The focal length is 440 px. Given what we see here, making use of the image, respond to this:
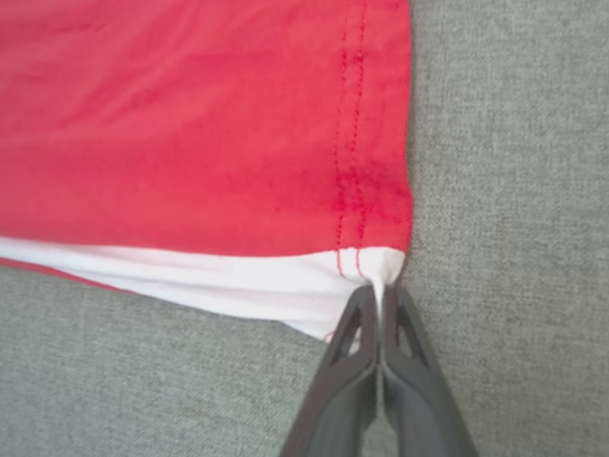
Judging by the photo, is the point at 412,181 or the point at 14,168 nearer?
the point at 412,181

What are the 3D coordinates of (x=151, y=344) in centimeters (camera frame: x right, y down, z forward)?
(-4.1, 3.2, 12.9)

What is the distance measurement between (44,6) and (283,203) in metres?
0.144

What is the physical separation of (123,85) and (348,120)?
0.084 meters

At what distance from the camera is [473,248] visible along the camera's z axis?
0.095 meters

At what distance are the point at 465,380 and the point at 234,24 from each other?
126 millimetres

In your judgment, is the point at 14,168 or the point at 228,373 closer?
the point at 228,373

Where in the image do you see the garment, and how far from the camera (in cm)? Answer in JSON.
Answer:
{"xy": [135, 90], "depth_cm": 15.6}

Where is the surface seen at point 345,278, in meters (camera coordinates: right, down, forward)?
(0.010, 0.012, 0.109)

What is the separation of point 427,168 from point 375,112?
0.072ft

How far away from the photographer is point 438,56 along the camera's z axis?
116mm

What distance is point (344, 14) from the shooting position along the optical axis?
5.19 inches

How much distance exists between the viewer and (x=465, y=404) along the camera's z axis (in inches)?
3.47

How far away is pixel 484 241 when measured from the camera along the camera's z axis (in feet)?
0.309

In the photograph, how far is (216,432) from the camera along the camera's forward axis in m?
0.116

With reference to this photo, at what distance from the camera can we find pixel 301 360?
10.9 cm

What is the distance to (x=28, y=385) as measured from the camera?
0.489 feet
